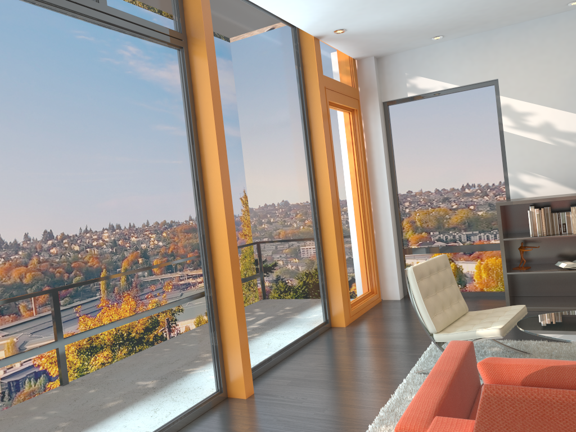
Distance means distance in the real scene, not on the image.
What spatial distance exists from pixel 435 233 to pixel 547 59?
2354 mm

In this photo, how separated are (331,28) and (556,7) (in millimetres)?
2401

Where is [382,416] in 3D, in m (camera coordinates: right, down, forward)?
(0.58, 1.26, 3.08)

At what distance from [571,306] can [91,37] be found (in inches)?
197

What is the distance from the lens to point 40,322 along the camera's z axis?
2523 mm

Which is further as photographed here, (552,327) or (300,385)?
(300,385)

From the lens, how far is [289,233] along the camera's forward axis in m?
4.90

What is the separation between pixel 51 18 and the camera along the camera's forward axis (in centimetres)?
274

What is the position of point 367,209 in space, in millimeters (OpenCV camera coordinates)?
(1020, -27, 6392)

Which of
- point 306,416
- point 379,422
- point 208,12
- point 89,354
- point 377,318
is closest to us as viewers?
point 89,354

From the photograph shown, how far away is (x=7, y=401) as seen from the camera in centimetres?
234

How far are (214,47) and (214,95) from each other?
0.37m

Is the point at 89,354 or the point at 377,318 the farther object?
the point at 377,318

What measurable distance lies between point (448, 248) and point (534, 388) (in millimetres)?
5027

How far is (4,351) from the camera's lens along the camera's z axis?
235 cm

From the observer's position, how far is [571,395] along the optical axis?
1365 millimetres

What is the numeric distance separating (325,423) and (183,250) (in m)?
1.49

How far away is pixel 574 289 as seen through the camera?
17.9ft

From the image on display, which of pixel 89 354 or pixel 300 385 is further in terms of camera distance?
pixel 300 385

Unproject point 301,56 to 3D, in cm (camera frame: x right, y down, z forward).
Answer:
(15, -168, 542)

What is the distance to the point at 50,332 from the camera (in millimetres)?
2570

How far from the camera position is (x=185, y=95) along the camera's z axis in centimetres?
367

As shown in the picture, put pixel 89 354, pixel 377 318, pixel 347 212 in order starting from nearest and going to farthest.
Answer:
pixel 89 354 → pixel 377 318 → pixel 347 212
